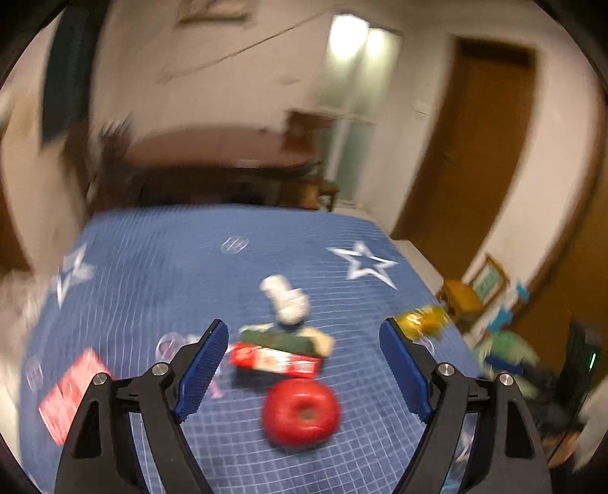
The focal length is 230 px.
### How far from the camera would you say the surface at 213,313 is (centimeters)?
Around 30.5 cm

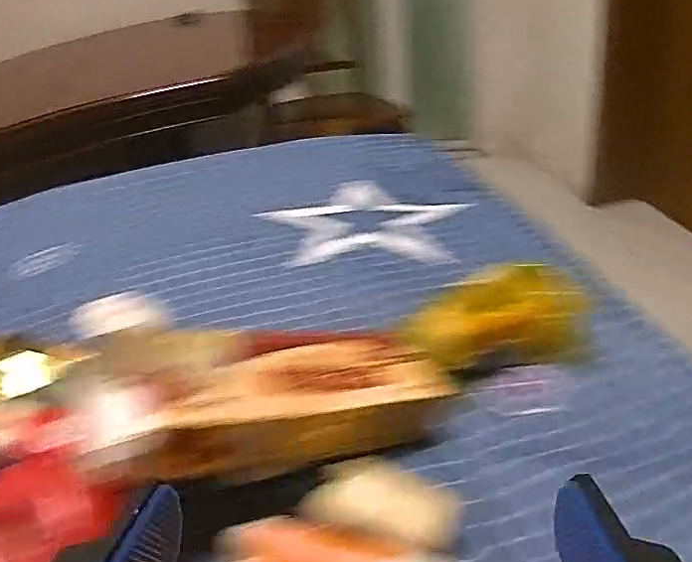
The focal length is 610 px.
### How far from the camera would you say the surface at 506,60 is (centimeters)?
Around 226.1 cm

